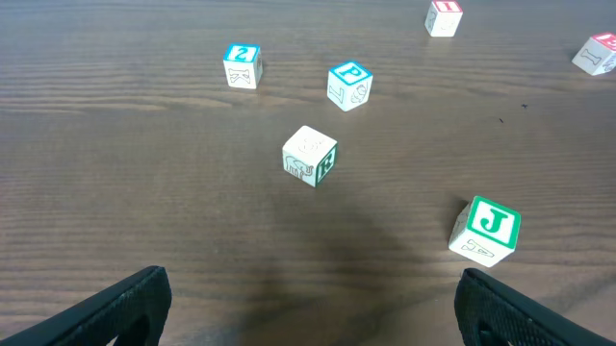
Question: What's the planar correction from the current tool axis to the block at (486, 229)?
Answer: It's 11.0 cm to the right and 4.4 cm down.

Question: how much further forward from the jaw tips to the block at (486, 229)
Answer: Looks like 8.8 cm.

